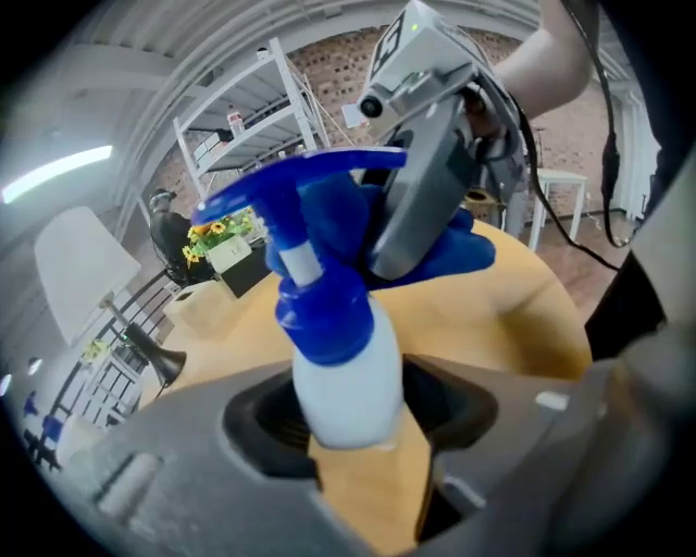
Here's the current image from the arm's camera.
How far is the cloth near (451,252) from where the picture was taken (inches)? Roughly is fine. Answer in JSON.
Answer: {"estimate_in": 4}
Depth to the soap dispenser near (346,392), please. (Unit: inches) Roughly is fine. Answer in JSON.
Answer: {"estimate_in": 2}
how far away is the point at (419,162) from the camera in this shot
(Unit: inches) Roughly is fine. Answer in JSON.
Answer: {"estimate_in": 3}
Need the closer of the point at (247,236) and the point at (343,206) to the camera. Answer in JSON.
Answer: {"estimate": "point at (343,206)"}
